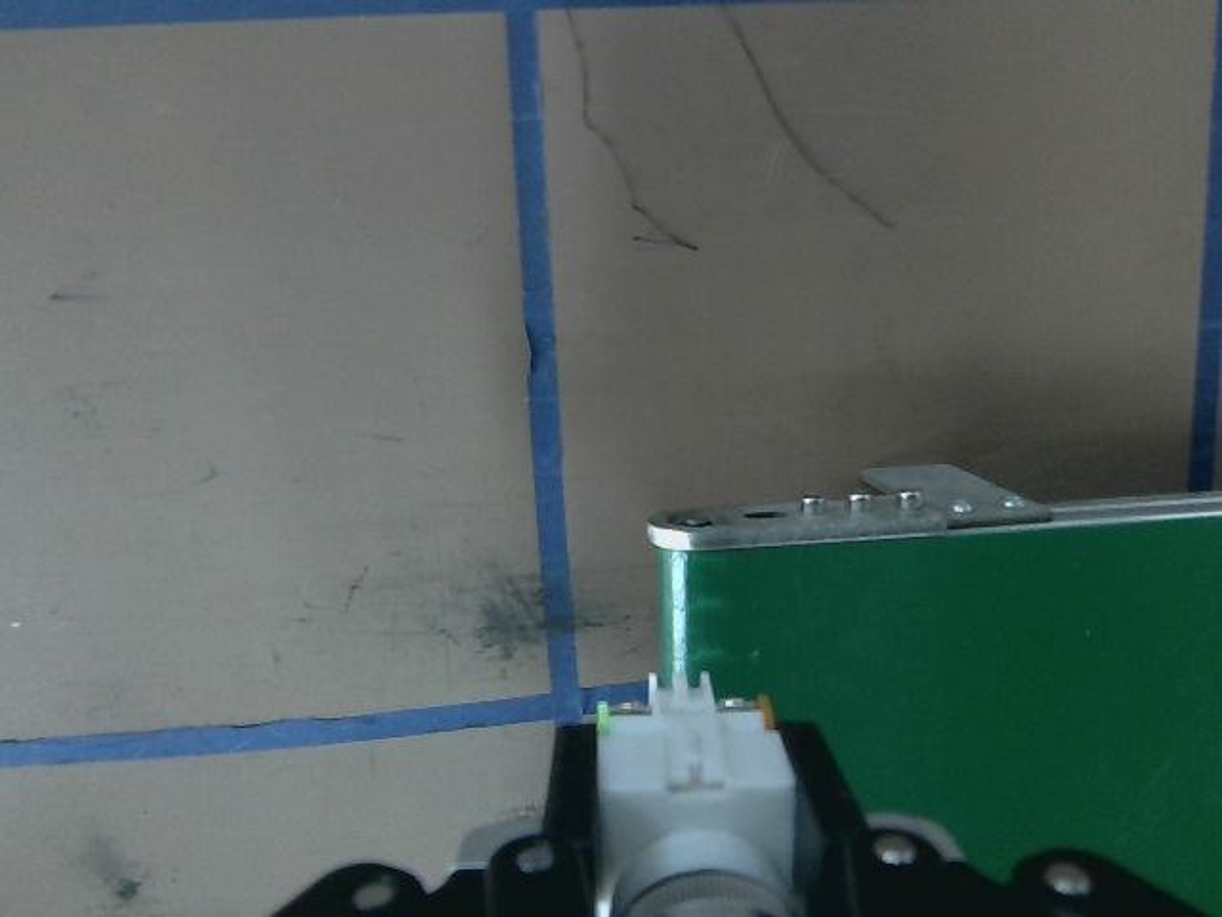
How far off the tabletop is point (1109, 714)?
Approx. 0.068 meters.
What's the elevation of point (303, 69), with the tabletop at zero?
Approx. 0.000 meters.
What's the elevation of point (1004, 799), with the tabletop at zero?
Approx. 0.069 meters.
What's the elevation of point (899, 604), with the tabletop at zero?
Approx. 0.069 meters.
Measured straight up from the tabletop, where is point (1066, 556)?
Approx. 0.069 meters.
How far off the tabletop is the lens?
Approx. 0.301 meters.
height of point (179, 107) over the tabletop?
Approx. 0.000 meters.
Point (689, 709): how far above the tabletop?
Approx. 0.157 meters.
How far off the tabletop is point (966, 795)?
Approx. 0.069 meters.
